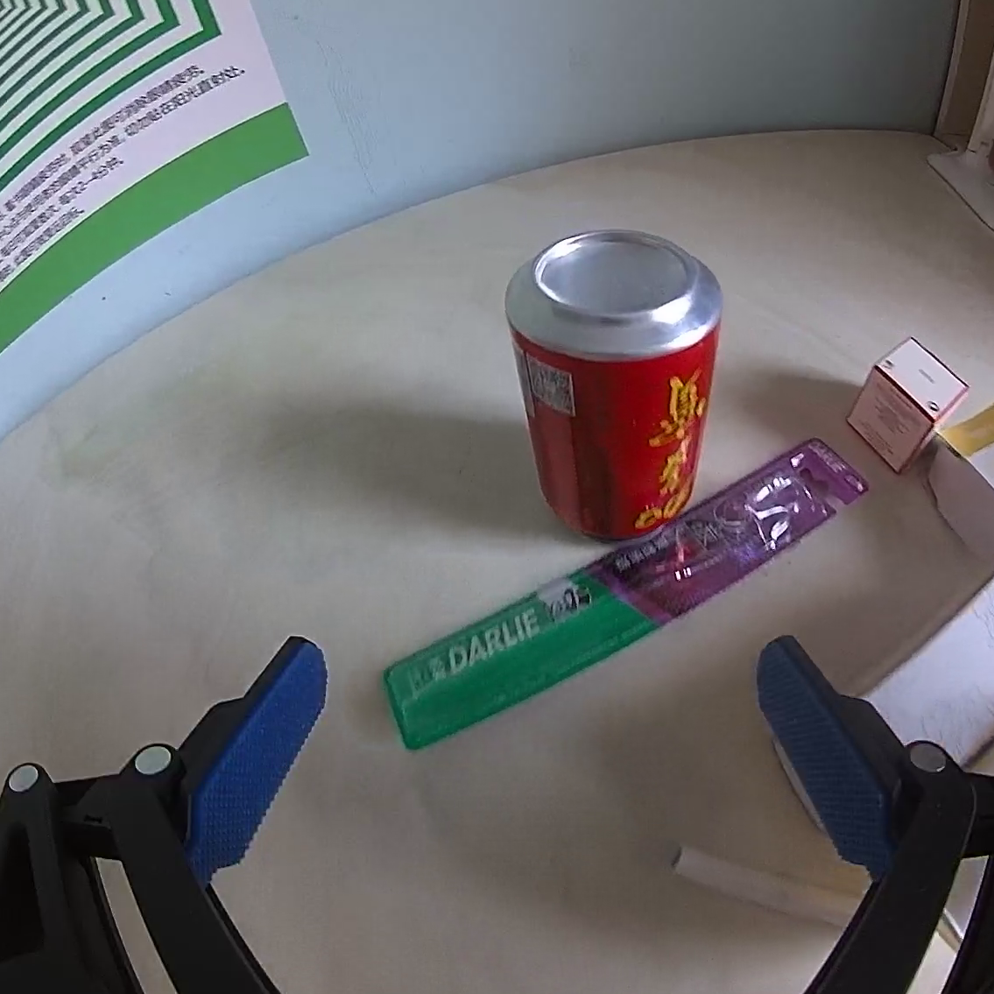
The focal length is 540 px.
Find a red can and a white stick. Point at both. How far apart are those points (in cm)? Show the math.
Red can: pixel (617, 398), depth ≈ 15.5 cm
White stick: pixel (750, 884), depth ≈ 15.1 cm
Gap across the image ≈ 17.8 cm
Depth gap = 15.5 - 15.1 = 0.4 cm
Total distance = √(gap across the image² + depth gap²) = √(17.8² + 0.4²) = 17.8 cm
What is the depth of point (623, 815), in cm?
17.2
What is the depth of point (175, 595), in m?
0.239
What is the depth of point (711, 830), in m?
0.164
